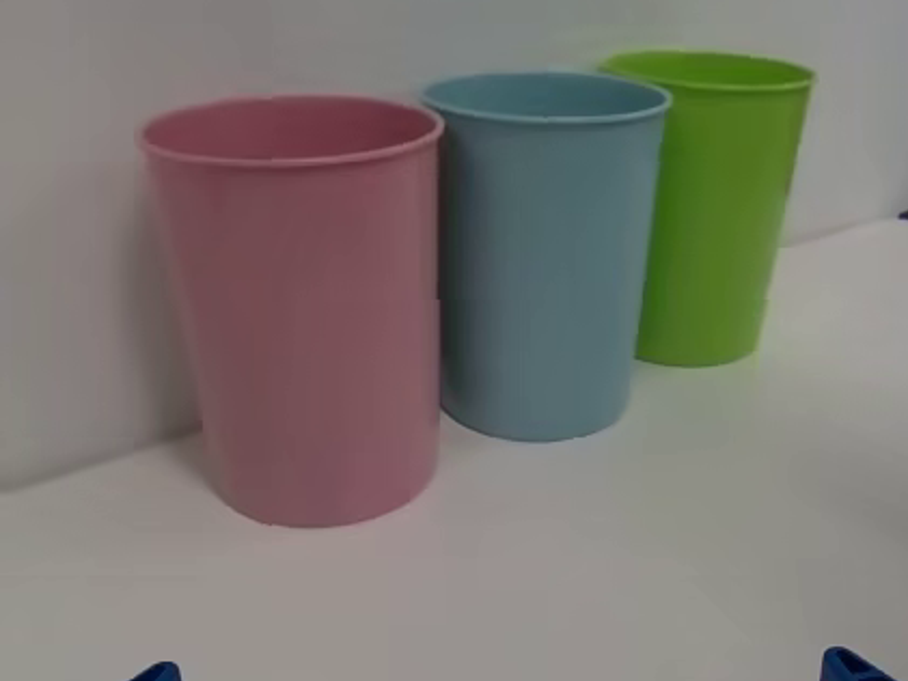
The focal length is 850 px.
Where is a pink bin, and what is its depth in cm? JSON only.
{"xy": [307, 272], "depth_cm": 43.7}
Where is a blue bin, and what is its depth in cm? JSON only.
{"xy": [546, 214], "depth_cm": 52.1}
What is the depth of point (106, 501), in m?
0.55
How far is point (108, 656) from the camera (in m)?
0.43
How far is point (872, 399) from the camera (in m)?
0.67
